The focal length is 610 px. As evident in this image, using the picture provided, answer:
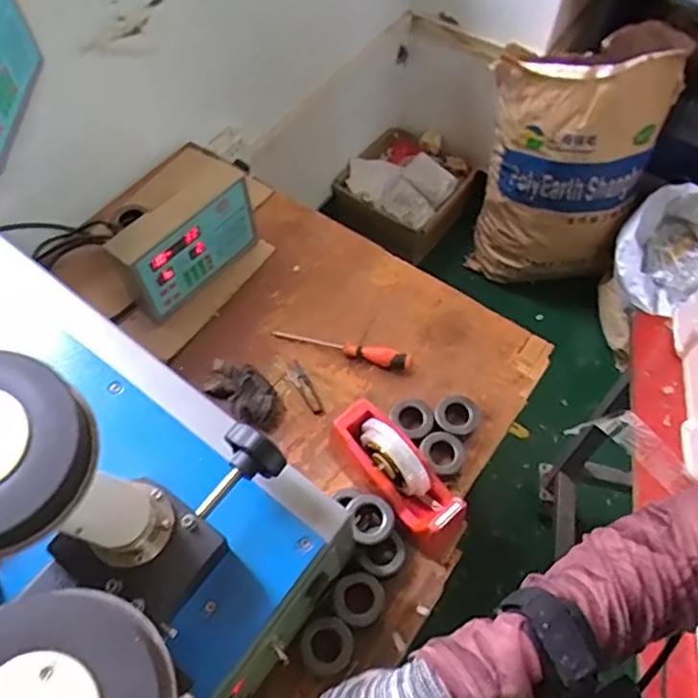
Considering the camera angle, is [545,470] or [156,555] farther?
[545,470]

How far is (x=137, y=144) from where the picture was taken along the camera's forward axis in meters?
1.074

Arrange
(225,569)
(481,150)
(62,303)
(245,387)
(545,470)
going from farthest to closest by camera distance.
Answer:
(481,150) → (545,470) → (245,387) → (62,303) → (225,569)

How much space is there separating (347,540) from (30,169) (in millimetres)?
720

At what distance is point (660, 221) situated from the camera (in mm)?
1431

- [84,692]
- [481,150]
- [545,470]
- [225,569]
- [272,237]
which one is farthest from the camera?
[481,150]

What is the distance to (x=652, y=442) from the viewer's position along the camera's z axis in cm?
82.2

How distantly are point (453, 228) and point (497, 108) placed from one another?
354mm

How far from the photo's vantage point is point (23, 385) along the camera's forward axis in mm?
415

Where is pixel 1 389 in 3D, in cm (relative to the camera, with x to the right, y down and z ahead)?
(-23.5, 2.8, 41.1)

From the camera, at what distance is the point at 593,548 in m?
0.374

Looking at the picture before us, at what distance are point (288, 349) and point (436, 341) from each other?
228mm

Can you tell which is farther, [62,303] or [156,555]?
[62,303]

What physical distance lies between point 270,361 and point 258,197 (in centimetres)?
31.5

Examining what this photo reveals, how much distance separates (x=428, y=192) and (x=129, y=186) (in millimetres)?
865

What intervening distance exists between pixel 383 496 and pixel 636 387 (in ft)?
1.390

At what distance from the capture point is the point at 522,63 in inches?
51.67

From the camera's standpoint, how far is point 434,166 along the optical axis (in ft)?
5.470

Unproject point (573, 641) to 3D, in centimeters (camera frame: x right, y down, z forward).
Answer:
(12.3, 16.0, 33.2)

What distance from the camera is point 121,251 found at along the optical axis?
82.5 cm

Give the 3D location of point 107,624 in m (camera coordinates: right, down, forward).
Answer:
(-0.141, 0.162, 0.357)

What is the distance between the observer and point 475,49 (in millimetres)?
1428
